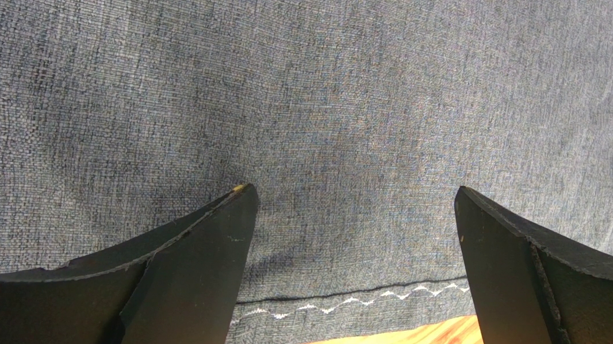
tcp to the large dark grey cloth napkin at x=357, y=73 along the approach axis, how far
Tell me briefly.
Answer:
The large dark grey cloth napkin: 2.2 inches.
